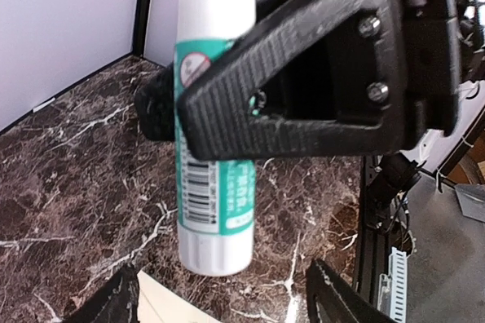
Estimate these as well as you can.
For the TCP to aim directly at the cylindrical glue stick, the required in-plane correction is 0.3 cm left and 4.5 cm up.
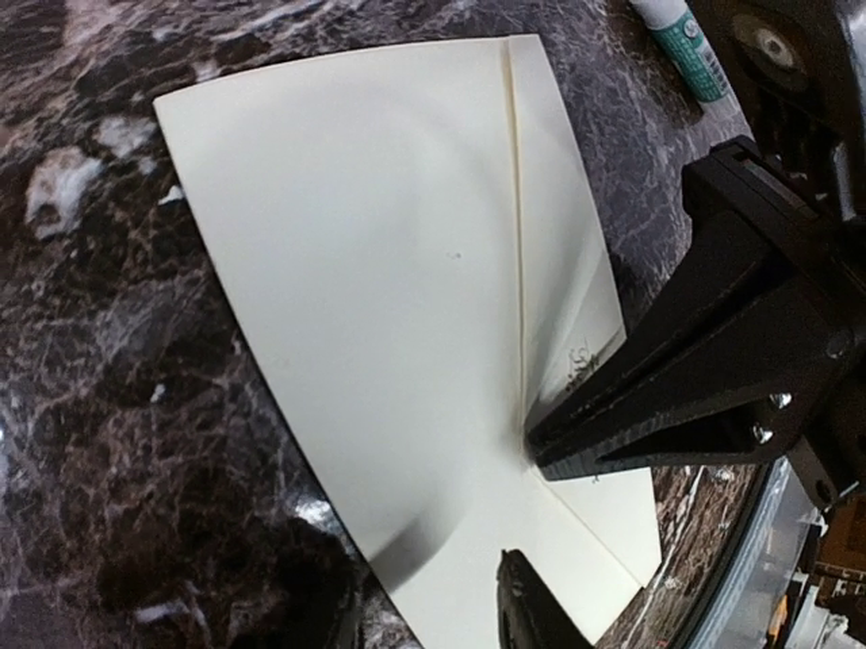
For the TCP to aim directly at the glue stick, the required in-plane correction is 10.8 cm right and 14.7 cm up.
